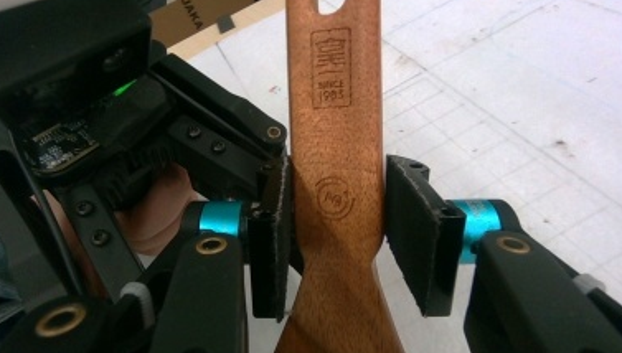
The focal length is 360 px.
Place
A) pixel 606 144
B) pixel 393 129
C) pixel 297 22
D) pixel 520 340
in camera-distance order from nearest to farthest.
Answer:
pixel 520 340, pixel 297 22, pixel 606 144, pixel 393 129

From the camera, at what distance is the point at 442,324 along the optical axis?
6.37 inches

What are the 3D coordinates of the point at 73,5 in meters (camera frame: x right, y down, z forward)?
(-0.064, -0.046, 0.094)

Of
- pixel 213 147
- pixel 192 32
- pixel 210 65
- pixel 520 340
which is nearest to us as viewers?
pixel 520 340

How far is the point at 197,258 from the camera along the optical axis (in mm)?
61

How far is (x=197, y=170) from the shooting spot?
0.13 m

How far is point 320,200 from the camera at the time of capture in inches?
3.61

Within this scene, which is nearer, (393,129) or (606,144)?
(606,144)

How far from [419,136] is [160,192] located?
6.23 inches

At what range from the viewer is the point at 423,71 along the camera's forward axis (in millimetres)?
269

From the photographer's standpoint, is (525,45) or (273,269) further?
(525,45)

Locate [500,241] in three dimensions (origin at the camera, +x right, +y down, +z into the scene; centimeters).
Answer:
(3.5, 1.2, 6.6)

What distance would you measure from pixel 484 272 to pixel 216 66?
0.35 m

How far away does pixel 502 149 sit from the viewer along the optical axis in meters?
0.21

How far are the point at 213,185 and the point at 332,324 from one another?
2.89 inches

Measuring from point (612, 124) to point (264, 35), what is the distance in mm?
300

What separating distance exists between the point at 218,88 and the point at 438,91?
0.575 feet

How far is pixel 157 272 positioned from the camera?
0.218 feet

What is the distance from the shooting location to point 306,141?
0.294 ft

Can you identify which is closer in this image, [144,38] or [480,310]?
[480,310]

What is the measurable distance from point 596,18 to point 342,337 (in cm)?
29.6

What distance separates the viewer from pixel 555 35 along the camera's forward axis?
0.25m

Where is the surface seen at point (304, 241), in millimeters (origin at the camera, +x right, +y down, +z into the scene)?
(-2, 17, 95)
